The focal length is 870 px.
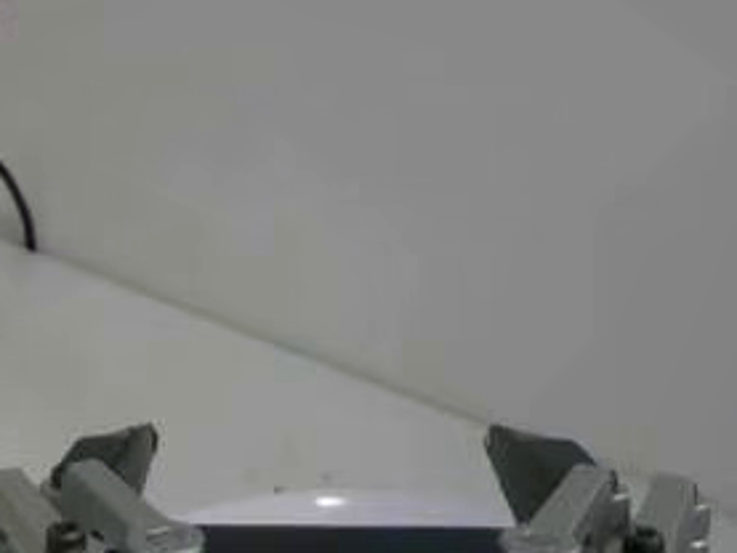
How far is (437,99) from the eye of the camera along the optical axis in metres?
0.494

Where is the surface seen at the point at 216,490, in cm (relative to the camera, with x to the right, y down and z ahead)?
(-6.9, 9.5, 38.8)

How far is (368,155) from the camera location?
0.511 metres

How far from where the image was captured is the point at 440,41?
1.598 ft

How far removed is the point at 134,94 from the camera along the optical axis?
1.790 ft

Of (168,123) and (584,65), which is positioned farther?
(168,123)

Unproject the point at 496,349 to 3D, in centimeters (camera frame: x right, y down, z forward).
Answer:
(7.2, 4.2, 51.4)

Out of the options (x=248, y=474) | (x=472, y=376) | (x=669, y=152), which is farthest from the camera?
(x=472, y=376)

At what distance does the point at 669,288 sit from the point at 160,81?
0.323 m

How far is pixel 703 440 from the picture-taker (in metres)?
0.493

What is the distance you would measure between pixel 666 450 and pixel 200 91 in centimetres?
34.1

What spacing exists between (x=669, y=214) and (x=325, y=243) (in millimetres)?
192

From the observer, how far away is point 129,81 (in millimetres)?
545

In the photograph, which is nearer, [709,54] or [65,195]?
[709,54]

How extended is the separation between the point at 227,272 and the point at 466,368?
160mm

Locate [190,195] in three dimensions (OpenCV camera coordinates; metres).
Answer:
(-0.115, -0.052, 0.549)

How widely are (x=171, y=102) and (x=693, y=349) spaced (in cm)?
33.6

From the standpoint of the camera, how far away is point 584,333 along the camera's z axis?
1.633 ft

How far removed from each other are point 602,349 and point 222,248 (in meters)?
0.235

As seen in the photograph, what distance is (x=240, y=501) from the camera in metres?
0.364

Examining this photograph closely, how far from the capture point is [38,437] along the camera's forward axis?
0.386m

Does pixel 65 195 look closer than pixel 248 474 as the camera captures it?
No

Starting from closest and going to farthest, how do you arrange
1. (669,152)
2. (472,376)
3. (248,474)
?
(248,474) < (669,152) < (472,376)
